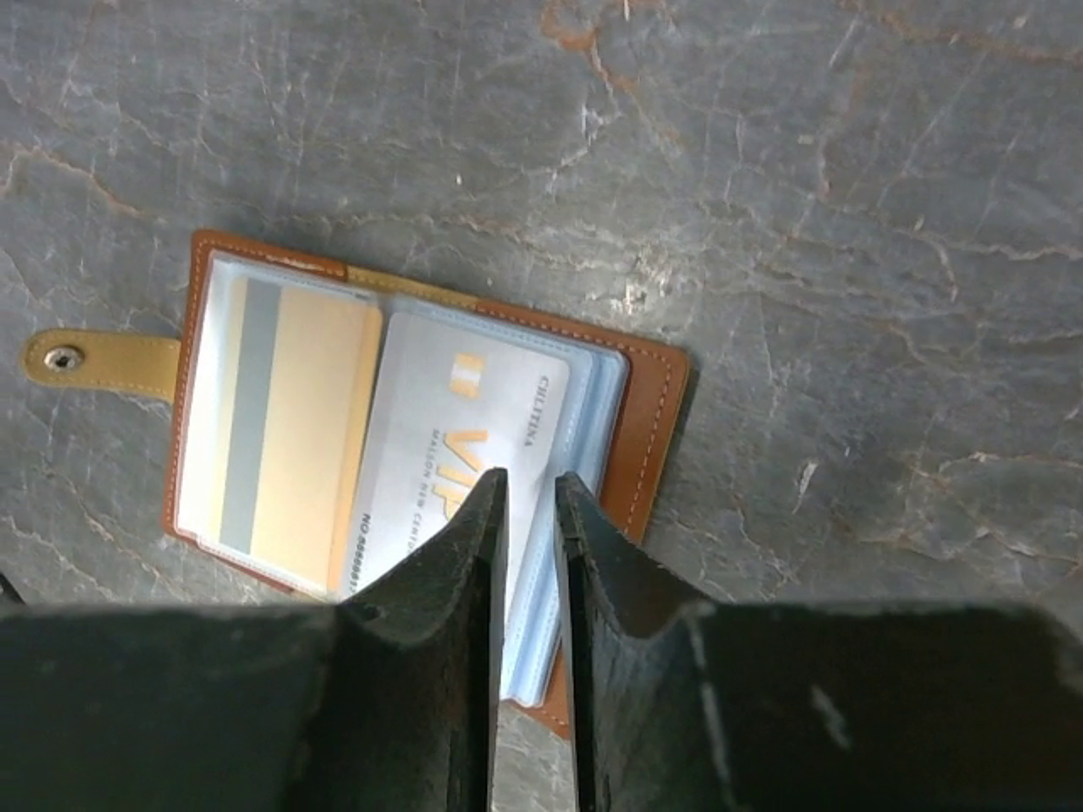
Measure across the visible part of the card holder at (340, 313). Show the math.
True size ≈ 9.8 cm
Edge pixels: (307, 590), (423, 285)
Apparent size = √((423 − 307)² + (590 − 285)²) = 326 px
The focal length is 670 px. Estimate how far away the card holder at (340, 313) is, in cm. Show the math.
Distance from the camera = focal length × true size ÷ apparent size = 670 × 9.8 ÷ 326 = 20.1 cm
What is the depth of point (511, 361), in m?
0.166
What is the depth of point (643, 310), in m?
0.160
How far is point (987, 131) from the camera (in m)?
0.128
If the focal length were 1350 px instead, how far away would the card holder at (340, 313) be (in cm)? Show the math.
Distance from the camera = focal length × true size ÷ apparent size = 1350 × 9.8 ÷ 326 = 40.6 cm
